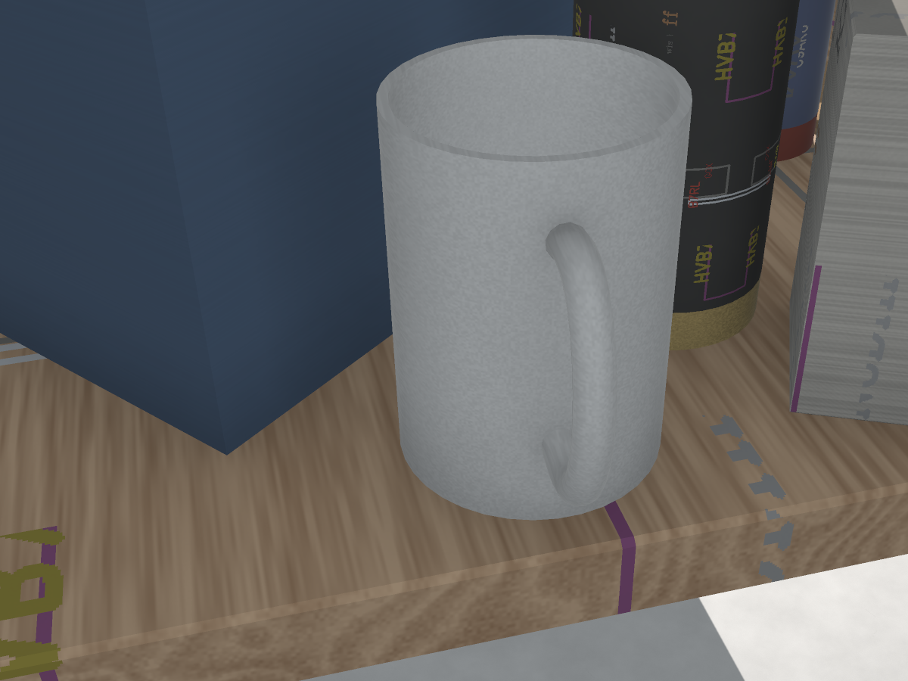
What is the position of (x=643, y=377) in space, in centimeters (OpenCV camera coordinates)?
(5.1, 1.0, 31.8)

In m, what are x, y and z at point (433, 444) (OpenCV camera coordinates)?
(-0.006, 0.029, 0.330)

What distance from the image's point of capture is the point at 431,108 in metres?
0.33

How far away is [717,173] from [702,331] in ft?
0.19

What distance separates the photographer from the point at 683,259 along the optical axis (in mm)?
375

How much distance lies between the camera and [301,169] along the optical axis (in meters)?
0.34

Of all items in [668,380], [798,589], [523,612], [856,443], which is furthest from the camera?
[798,589]

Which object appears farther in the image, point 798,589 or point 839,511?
point 798,589

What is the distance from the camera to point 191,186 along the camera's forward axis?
0.31 metres

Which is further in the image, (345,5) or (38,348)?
(38,348)

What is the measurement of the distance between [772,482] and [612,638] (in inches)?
40.33

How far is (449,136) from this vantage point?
33.9cm

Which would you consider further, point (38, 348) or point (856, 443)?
point (38, 348)

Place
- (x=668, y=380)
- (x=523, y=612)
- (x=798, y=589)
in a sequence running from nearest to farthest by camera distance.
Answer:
1. (x=523, y=612)
2. (x=668, y=380)
3. (x=798, y=589)

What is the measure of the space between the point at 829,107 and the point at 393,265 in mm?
136

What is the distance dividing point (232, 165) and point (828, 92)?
0.574 ft

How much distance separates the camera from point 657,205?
11.34 inches

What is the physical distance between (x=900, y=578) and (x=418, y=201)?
1.25 metres

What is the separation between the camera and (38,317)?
39.1 cm

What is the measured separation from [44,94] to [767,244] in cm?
26.6

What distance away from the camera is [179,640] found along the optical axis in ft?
0.99

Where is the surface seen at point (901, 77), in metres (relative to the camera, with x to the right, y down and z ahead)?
(0.113, -0.067, 0.300)

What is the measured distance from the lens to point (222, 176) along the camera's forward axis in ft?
1.04
